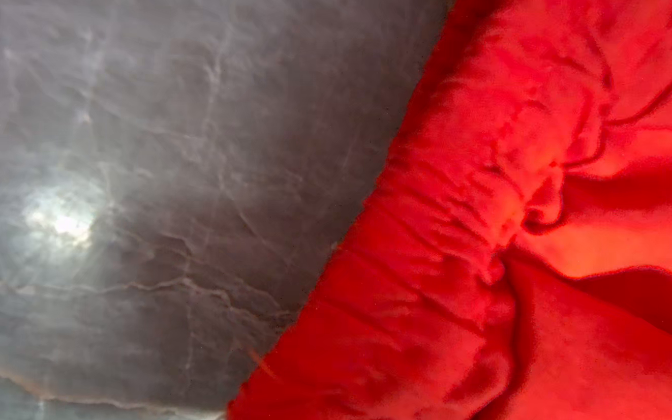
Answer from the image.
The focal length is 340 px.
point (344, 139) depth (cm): 8.3
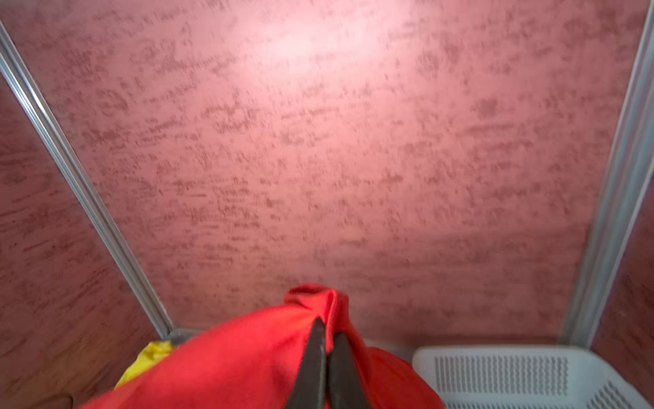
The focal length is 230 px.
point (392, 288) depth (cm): 57.2
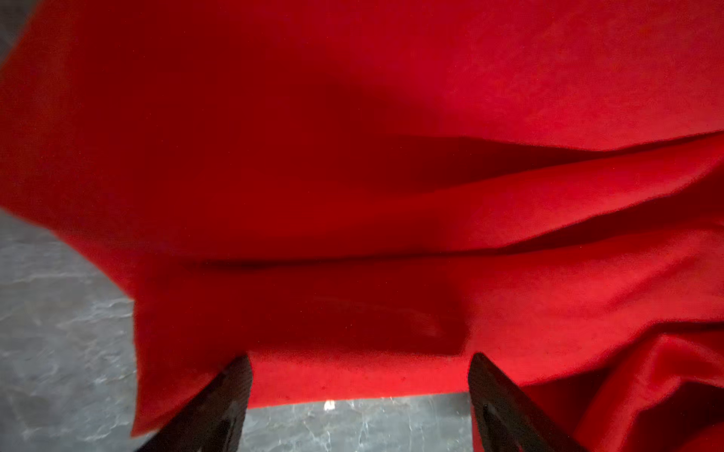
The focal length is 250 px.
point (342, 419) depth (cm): 15.9
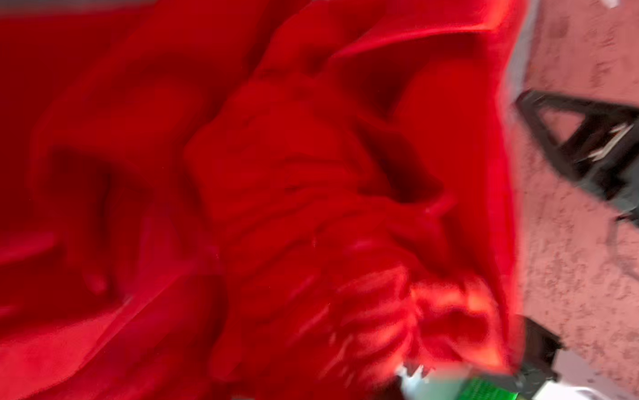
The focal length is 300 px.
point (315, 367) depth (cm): 8.0
